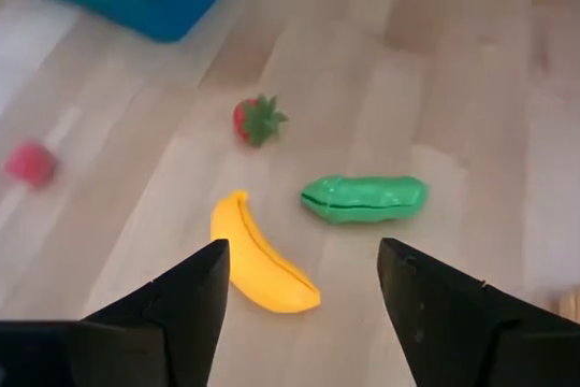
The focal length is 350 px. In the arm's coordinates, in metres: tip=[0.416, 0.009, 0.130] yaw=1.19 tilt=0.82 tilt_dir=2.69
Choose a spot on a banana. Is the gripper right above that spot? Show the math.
Banana: pixel (261, 256)
Spot straight below the gripper: (269, 311)
Gap right in the image ~ -0.006 m
Gap up in the image ~ 0.030 m
Image right, in the arm's axes = (cos(yaw), sin(yaw)) = (cos(1.19), sin(1.19)) = (0.372, 0.928)
Image up, in the arm's axes = (-sin(yaw), cos(yaw)) = (-0.928, 0.372)
Move = gap right * image right + gap up * image up = -0.006 * (0.372, 0.928) + 0.030 * (-0.928, 0.372) = (-0.030, 0.006) m
New position = tip + move = (0.416, 0.009) + (-0.030, 0.006) = (0.386, 0.015) m
Distance to move = sqrt((-0.030)**2 + 0.006**2) = 0.031 m
Lined up (within 0.02 m)? 0.031 >= 0.02, so no
